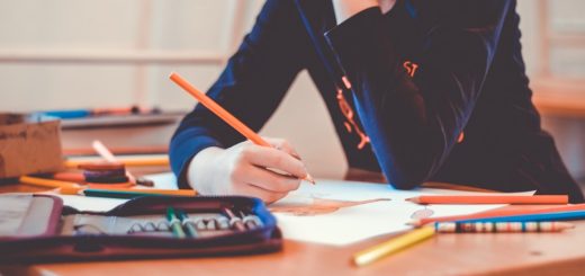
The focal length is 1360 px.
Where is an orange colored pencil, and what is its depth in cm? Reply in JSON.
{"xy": [491, 199], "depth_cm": 142.7}
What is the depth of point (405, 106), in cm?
154.5
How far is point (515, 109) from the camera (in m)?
1.786
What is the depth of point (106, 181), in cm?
166.3
